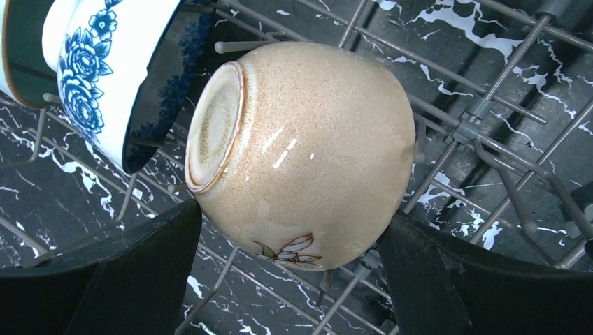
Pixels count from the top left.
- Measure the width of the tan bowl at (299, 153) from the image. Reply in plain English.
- That'd be about 9.2 cm.
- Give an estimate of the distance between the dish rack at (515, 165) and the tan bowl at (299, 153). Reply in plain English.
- Estimated: 18.2 cm.
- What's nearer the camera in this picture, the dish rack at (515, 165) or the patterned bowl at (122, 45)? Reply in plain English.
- Pretty sure it's the patterned bowl.
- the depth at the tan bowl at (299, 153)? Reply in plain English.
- 10.1 cm or so.
